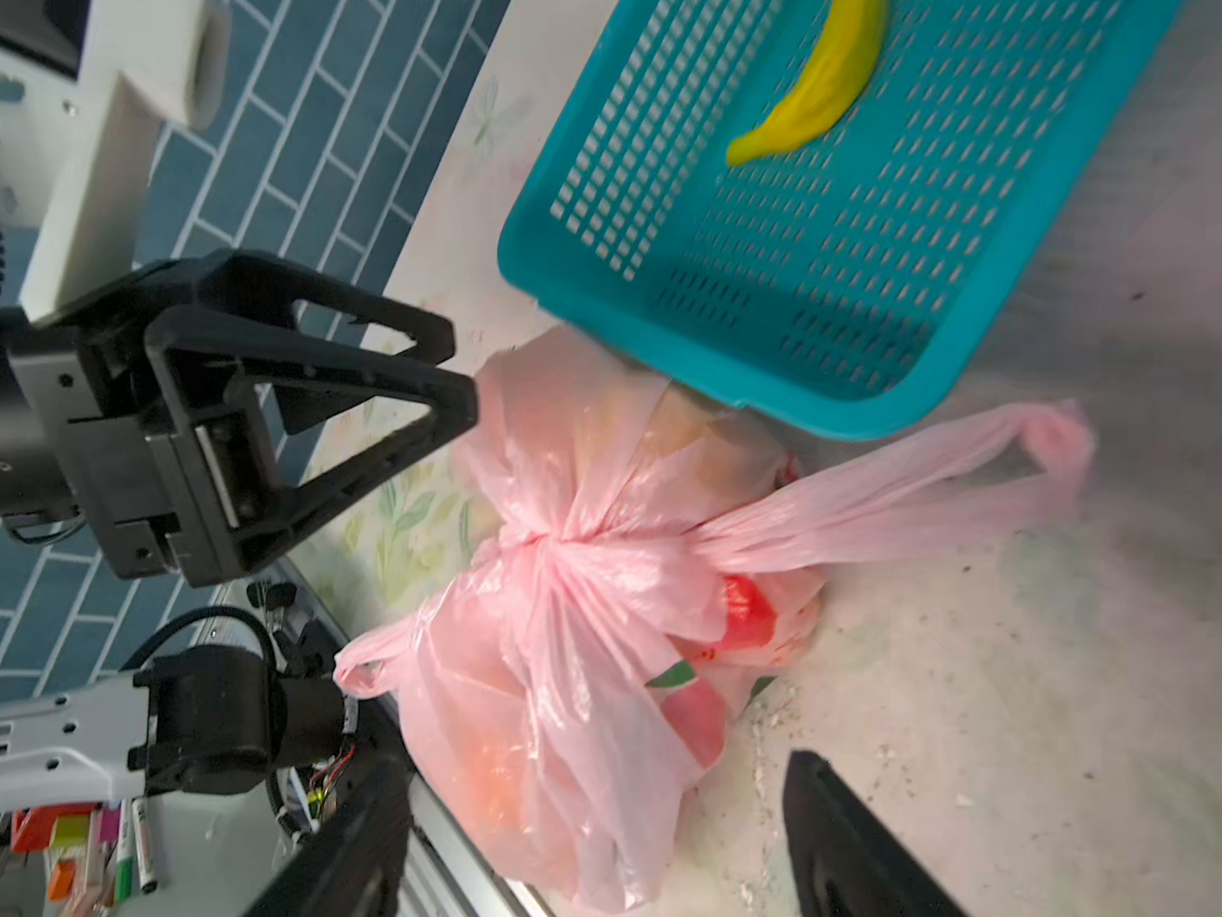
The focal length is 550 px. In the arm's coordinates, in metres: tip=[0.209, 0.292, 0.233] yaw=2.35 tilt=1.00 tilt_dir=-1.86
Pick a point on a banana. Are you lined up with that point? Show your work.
Banana: pixel (845, 57)
Where the gripper would land if lowered vertically: (862, 726)
Error right in the picture ~ 0.055 m (measured in the arm's xy plane; from this camera angle, the point appears left of the landing spot)
Error up in the picture ~ 0.330 m
Picture right, in the arm's axes = (cos(yaw), sin(yaw)) = (cos(2.35), sin(2.35)) = (-0.703, 0.711)
Picture up, in the arm's axes = (-sin(yaw), cos(yaw)) = (-0.711, -0.703)
Move = error right * picture right + error up * picture up = 0.055 * (-0.703, 0.711) + 0.330 * (-0.711, -0.703) = (-0.273, -0.193) m
Goal = tip + move = (0.209, 0.292) + (-0.273, -0.193) = (-0.064, 0.099) m
Distance to move = sqrt((-0.273)**2 + (-0.193)**2) = 0.334 m
Lined up (within 0.02 m)? 0.334 >= 0.02, so no
